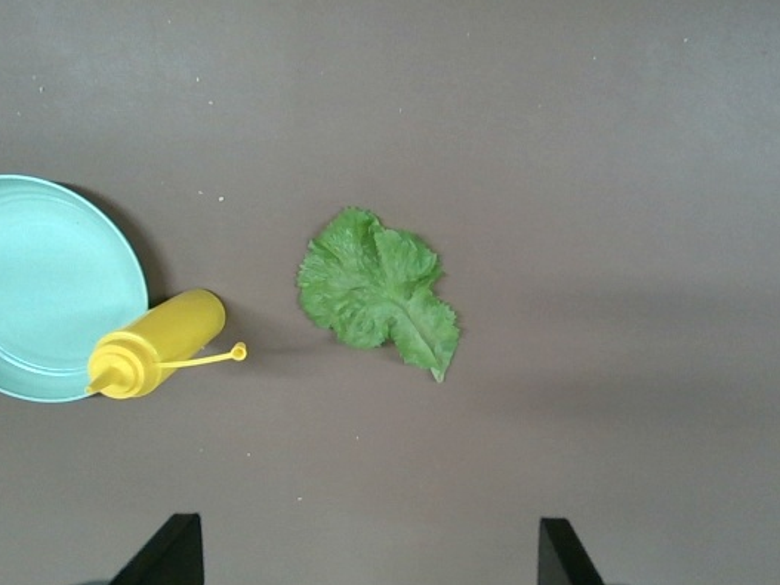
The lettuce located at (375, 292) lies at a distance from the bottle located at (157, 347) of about 184 mm.
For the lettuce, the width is 146 mm.
